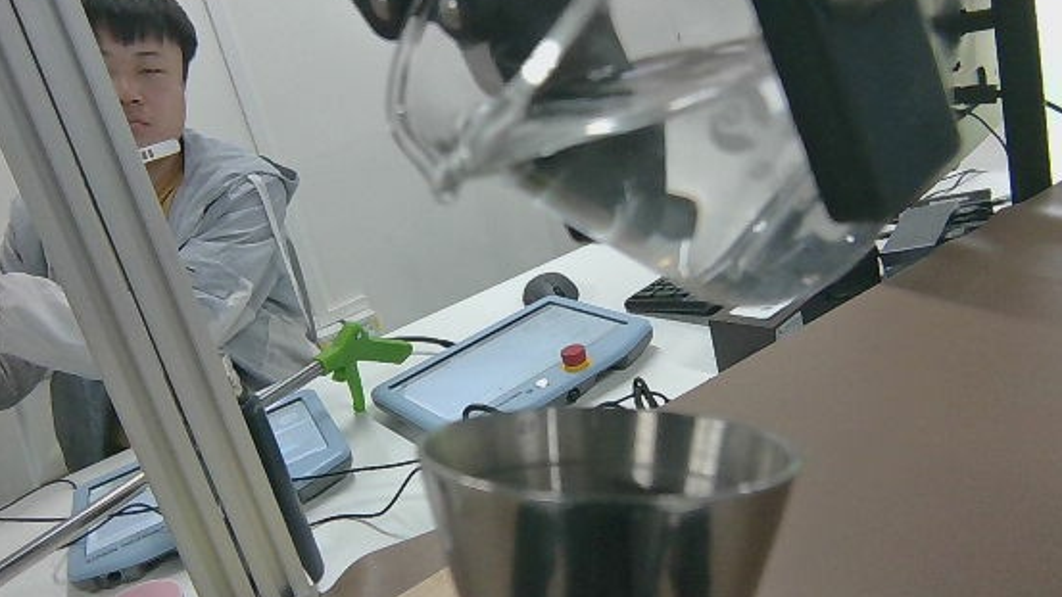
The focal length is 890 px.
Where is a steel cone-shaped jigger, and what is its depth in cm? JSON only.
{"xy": [605, 532], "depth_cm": 13.9}
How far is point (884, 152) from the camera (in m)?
0.12
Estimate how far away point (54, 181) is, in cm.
46.9
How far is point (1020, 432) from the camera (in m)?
0.59
